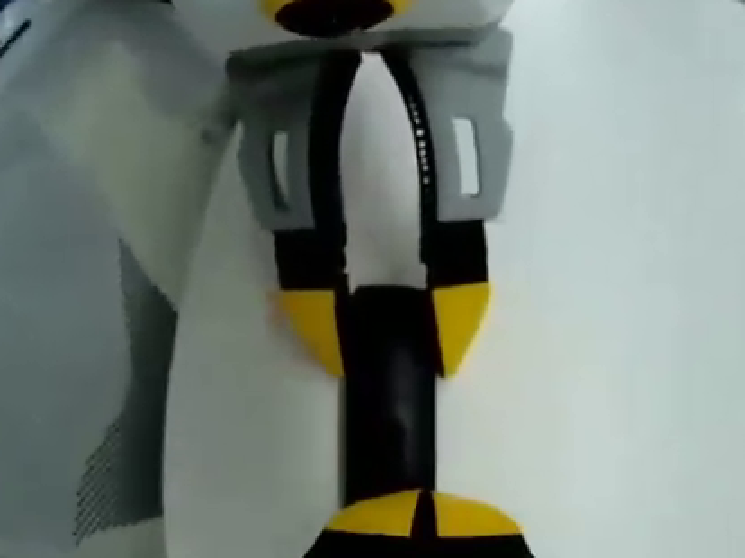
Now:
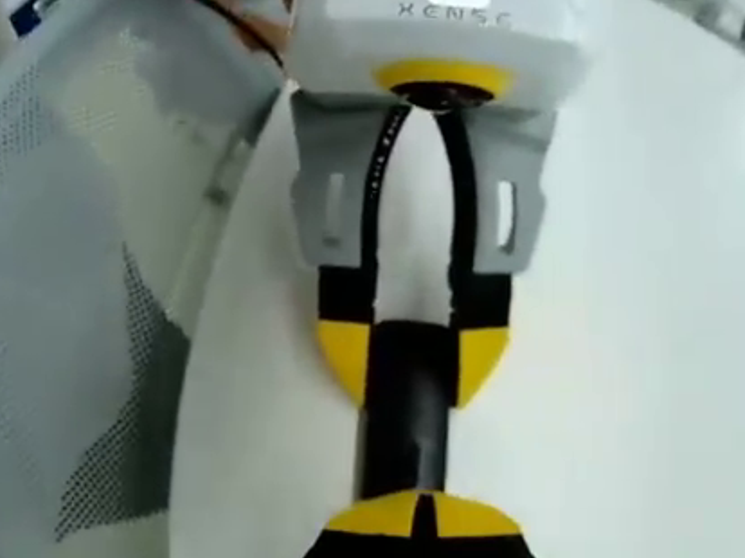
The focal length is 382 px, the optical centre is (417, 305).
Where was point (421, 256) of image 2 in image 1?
[395, 227]
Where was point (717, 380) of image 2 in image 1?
[734, 341]
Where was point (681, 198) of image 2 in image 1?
[680, 147]
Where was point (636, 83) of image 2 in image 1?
[623, 34]
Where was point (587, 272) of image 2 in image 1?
[579, 230]
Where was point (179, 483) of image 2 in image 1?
[169, 477]
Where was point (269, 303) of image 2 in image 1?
[243, 290]
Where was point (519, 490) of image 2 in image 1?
[514, 472]
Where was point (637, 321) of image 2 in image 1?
[640, 279]
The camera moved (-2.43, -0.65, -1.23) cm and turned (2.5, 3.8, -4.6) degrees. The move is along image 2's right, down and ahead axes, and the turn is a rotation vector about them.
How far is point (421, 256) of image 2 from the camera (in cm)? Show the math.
Same point in image 1: (395, 227)
Lens distortion: small
Corrected for the turn = (395, 227) rotated by (-2.5, -3.8, 4.6) degrees = (375, 241)
Parallax in x = 375 - 421 = -46 px
Pixels from centre = 375 - 417 = -42 px
Depth = (focal length * move right - pixels from centre * move ahead) / parallax = (382 * (-2.43) - (-42) * (-1.23)) / (-46) = (-928.26 - 51.66) / (-46) = -979.92 / (-46) = 21.3 cm
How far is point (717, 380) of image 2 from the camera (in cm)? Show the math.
Same point in image 1: (734, 341)
Lens distortion: too large to triangulate
Depth by eye: about 20.4 cm
